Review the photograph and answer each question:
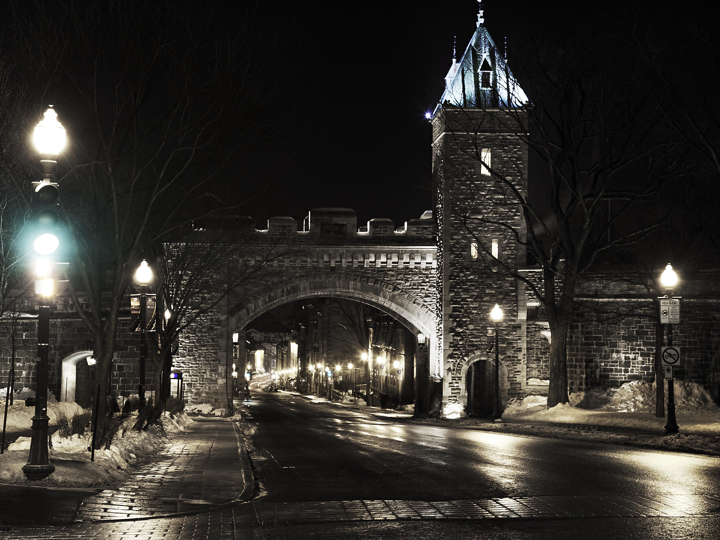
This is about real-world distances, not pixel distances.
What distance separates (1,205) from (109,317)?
9.73 meters

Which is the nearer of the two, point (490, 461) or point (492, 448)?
point (490, 461)

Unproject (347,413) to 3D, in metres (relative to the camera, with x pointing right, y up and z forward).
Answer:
(-0.63, -7.46, 40.53)

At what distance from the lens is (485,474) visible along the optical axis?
11585mm

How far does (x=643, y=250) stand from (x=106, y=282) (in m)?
27.7

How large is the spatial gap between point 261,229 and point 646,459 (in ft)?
83.5

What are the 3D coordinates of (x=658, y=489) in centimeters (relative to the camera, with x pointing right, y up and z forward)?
(376, -277, 990)

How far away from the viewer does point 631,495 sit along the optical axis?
9.48 metres

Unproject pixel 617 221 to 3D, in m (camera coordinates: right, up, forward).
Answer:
(14.94, 2.83, 45.55)

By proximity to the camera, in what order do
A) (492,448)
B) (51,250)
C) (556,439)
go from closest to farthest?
1. (51,250)
2. (492,448)
3. (556,439)

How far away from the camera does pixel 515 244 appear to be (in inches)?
1401

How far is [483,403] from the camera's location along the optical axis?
37658 mm

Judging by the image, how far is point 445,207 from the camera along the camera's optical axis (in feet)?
117

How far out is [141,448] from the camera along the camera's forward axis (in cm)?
1430

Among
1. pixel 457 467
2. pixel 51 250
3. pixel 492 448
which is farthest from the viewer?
pixel 492 448

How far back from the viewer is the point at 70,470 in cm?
998

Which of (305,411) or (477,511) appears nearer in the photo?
(477,511)

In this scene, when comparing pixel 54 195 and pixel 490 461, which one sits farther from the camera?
pixel 490 461

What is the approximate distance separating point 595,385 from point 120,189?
2351 centimetres

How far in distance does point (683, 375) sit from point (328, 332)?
147ft

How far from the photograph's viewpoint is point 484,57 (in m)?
35.2

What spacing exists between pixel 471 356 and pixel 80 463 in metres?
26.4

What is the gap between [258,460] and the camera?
1429cm
